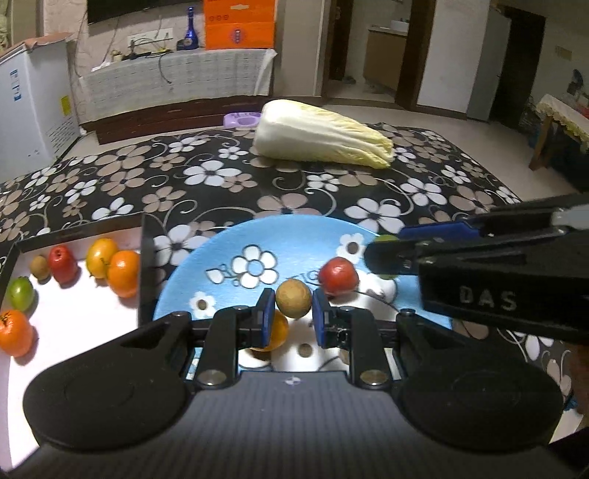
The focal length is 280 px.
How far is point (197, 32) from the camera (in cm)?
141.7
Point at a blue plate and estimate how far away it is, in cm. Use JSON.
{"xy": [295, 236], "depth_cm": 24.4}
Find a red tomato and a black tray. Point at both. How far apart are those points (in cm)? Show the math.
Red tomato: pixel (338, 276), depth ≈ 20.2 cm
Black tray: pixel (145, 265), depth ≈ 19.4 cm
Difference in the image plane ≈ 15.0 cm
Depth difference = 20.2 - 19.4 = 0.8 cm
Straight-line distance = √(difference in the image plane² + depth difference²) = √(15.0² + 0.8²) = 15.0 cm
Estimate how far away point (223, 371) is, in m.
0.063
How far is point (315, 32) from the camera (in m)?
1.669
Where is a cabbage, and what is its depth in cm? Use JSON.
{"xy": [320, 138], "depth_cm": 35.3}
